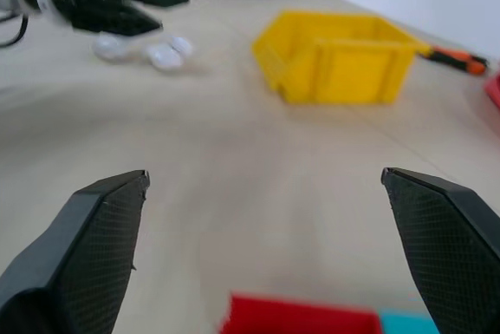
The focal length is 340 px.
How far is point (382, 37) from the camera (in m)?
0.493
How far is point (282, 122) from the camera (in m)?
0.388
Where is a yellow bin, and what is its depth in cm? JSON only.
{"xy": [327, 58], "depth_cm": 38.8}
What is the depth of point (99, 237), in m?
0.068
